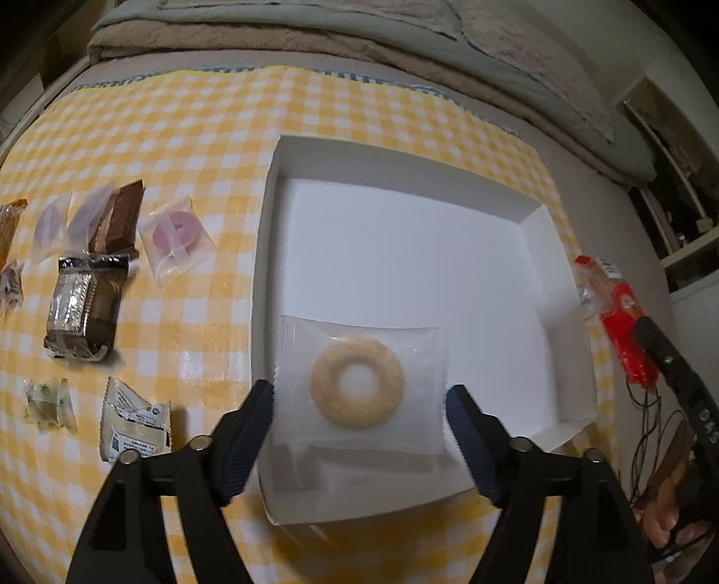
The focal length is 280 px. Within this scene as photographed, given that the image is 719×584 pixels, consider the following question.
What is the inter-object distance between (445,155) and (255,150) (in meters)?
0.231

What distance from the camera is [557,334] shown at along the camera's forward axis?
0.812 feet

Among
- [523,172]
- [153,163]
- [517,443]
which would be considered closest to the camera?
[517,443]

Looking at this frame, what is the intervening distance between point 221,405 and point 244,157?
22.5cm

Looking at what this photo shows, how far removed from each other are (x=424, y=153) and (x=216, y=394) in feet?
1.096

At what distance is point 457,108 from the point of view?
365mm

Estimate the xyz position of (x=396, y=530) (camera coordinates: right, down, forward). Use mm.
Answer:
(29, 169, 171)

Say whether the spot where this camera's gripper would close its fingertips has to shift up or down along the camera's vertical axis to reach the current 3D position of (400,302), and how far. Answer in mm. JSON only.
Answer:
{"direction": "up", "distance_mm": 43}

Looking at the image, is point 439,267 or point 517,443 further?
point 439,267

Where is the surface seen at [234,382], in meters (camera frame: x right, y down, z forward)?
(-0.084, 0.047, 0.176)

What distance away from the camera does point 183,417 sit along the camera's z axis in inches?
6.23

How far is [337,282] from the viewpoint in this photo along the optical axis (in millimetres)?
219

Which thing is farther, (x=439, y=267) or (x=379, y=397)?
(x=439, y=267)

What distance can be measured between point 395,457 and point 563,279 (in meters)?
0.245

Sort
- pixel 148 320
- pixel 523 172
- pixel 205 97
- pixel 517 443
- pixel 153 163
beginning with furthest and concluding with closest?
pixel 523 172 > pixel 205 97 > pixel 153 163 > pixel 148 320 > pixel 517 443

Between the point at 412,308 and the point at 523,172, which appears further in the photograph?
the point at 523,172

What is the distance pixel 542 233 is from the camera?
26.9cm

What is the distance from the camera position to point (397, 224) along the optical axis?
253 mm

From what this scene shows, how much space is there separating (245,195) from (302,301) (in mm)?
111

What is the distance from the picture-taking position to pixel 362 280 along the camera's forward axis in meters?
0.226

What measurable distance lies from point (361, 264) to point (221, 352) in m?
0.128

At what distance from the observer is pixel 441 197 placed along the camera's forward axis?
270mm

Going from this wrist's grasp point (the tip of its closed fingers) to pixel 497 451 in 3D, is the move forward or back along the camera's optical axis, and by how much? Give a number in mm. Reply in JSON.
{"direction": "back", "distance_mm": 61}

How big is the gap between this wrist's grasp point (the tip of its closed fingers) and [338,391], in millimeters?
65

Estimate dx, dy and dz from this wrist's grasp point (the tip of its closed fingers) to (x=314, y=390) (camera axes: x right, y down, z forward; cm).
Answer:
(-2.9, 1.8, 5.6)

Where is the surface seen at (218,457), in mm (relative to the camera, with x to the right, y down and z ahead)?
(-40, 41, 66)

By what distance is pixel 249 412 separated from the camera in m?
0.086
